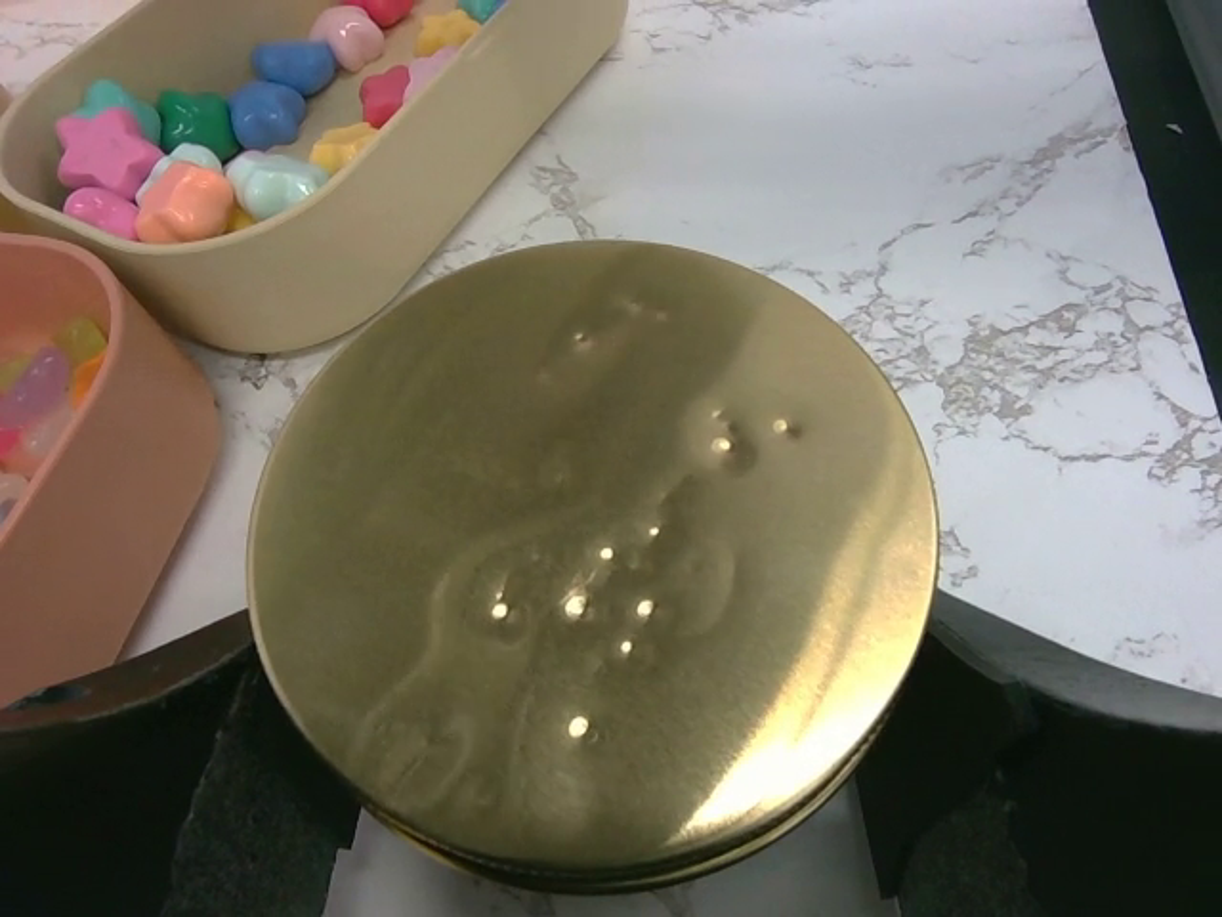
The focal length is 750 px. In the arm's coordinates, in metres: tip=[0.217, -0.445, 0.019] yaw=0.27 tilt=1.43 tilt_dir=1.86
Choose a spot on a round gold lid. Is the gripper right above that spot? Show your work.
Round gold lid: pixel (596, 526)
Where the gripper would land: (613, 554)
Gap right in the image ≈ 0.007 m (as if seen from straight overhead; perspective puts the point's pixel left of the landing spot)
Gap up in the image ≈ -0.024 m (as if seen from straight overhead; perspective puts the point's pixel above the landing spot)
Image right, in the arm's axes = (cos(yaw), sin(yaw)) = (cos(0.27), sin(0.27)) = (0.964, 0.267)
Image up, in the arm's axes = (-sin(yaw), cos(yaw)) = (-0.267, 0.964)
Move = gap right * image right + gap up * image up = 0.007 * (0.964, 0.267) + (-0.024) * (-0.267, 0.964) = (0.013, -0.021) m
Goal = tip + move = (0.217, -0.445) + (0.013, -0.021) = (0.230, -0.466) m
Length of the move = sqrt(0.013^2 + (-0.021)^2) = 0.025 m
Lined up (within 0.02 m)? 0.025 >= 0.02, so no
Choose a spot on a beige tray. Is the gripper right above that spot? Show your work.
Beige tray: pixel (294, 281)
Where the gripper would land: (613, 554)
Gap right in the image ≈ -0.070 m
Gap up in the image ≈ 0.062 m
Image right, in the arm's axes = (cos(yaw), sin(yaw)) = (cos(0.27), sin(0.27)) = (0.964, 0.267)
Image up, in the arm's axes = (-sin(yaw), cos(yaw)) = (-0.267, 0.964)
Move = gap right * image right + gap up * image up = -0.070 * (0.964, 0.267) + 0.062 * (-0.267, 0.964) = (-0.084, 0.041) m
Goal = tip + move = (0.217, -0.445) + (-0.084, 0.041) = (0.133, -0.404) m
Length of the move = sqrt((-0.084)^2 + 0.041^2) = 0.093 m
Lined up (within 0.02 m)? 0.093 >= 0.02, so no
